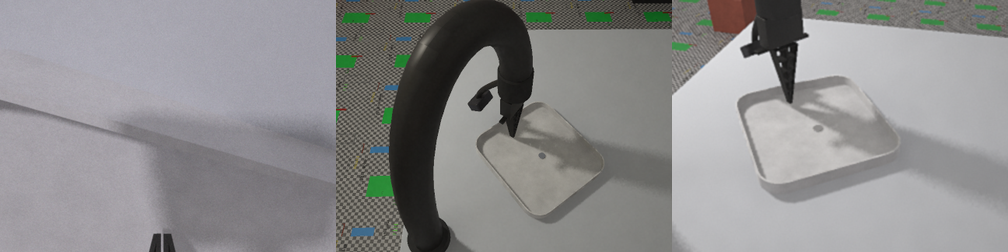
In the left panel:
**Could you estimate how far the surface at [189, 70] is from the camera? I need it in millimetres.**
Depth: 83 mm.

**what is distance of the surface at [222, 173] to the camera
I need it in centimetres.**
About 10.0 cm from the camera.

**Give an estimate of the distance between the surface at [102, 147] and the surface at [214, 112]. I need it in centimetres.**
Best guess: 3.8 cm.

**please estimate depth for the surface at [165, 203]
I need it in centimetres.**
It's roughly 10.7 cm from the lens.

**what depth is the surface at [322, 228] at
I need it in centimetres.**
It's about 11.6 cm away.

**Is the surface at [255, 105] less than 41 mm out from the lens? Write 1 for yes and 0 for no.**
0

